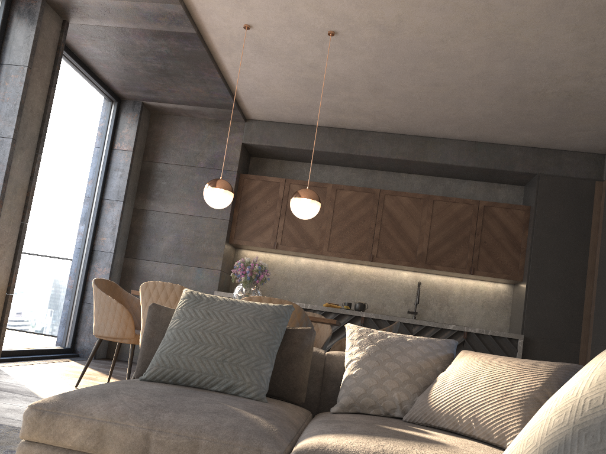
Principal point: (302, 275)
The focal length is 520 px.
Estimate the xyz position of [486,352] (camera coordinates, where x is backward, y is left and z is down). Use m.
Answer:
(-5.56, -1.95, 0.83)

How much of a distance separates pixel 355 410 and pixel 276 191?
448cm

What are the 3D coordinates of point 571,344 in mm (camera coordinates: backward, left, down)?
(-5528, -2839, 742)

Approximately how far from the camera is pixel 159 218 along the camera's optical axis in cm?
624

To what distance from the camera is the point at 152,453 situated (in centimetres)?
155

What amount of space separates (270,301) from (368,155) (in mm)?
3427

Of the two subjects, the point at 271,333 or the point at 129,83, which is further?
the point at 129,83

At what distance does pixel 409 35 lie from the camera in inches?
161

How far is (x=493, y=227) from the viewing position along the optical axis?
5923 mm

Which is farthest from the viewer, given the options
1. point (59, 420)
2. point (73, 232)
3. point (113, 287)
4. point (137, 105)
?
point (137, 105)

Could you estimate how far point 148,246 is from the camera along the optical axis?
6.21 m

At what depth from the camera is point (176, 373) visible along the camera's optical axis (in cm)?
207

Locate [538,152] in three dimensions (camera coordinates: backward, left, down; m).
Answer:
(-5.82, -2.63, -1.37)

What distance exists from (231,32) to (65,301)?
10.7 feet

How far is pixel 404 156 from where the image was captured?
5990mm

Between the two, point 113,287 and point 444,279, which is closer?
point 113,287

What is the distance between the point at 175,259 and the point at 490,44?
156 inches

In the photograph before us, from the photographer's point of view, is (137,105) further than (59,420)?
Yes

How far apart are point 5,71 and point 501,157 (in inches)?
193

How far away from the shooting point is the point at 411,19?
3.88m

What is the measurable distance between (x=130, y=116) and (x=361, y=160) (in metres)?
2.75

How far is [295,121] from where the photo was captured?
612 centimetres

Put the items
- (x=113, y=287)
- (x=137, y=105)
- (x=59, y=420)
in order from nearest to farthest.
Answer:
(x=59, y=420) < (x=113, y=287) < (x=137, y=105)
